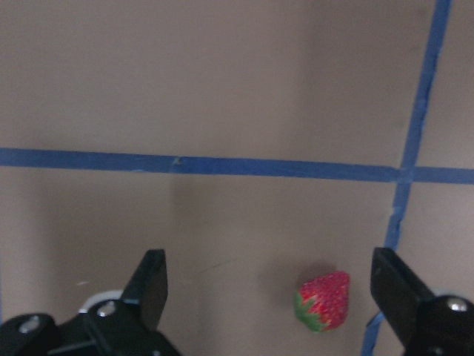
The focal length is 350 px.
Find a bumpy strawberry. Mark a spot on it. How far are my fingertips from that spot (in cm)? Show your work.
Where the fingertips would meet: pixel (267, 260), depth: about 15.9 cm
Bumpy strawberry: pixel (321, 300), depth: about 22.0 cm
Forward = object depth - fingertip depth = 22.0 - 15.9 = 6.1 cm
Right of the fingertips: about 3.9 cm
Down from the fingertips: about 4.0 cm
Total distance = sqrt(forward^2 + right^2 + down^2) = sqrt(6.1^2 + 3.9^2 + 4.0^2) = 8.3 cm
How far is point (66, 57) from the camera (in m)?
0.178
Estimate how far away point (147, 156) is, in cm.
19.6
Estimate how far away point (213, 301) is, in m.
0.226
